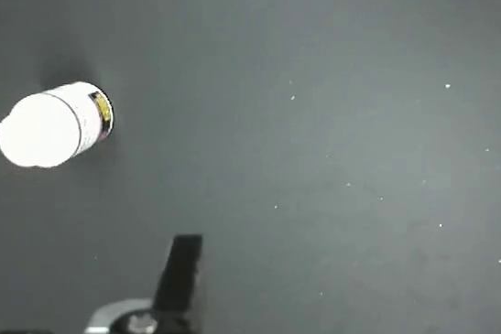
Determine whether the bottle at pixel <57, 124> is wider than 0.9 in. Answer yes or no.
Yes.
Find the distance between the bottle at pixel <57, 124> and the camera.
About 512 mm.
